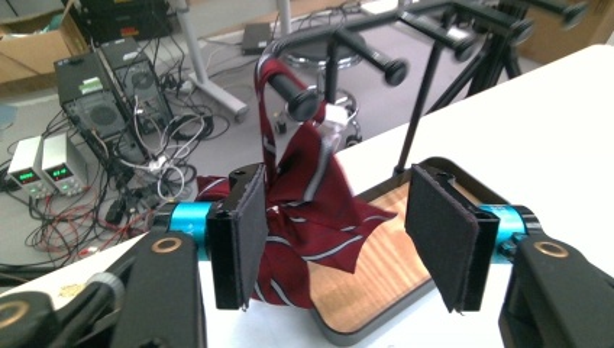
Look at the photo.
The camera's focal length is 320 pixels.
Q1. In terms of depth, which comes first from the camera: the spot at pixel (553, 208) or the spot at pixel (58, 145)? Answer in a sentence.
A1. Looking at the spot at pixel (553, 208) and the spot at pixel (58, 145), the camera sits closer to the spot at pixel (553, 208).

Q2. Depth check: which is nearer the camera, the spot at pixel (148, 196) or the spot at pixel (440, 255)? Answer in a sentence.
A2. Between the spot at pixel (148, 196) and the spot at pixel (440, 255), the one that comes first in depth is the spot at pixel (440, 255).

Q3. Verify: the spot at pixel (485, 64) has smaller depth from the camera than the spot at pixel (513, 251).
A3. No.

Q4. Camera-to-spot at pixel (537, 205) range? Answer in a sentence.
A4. The distance between the lens and the spot at pixel (537, 205) is 31.5cm.

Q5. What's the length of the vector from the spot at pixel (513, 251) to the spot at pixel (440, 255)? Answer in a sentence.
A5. Taking depth into account, the spot at pixel (513, 251) and the spot at pixel (440, 255) are 1.7cm apart.

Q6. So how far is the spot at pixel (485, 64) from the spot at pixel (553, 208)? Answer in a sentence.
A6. The spot at pixel (485, 64) and the spot at pixel (553, 208) sit about 121.6cm from each other.

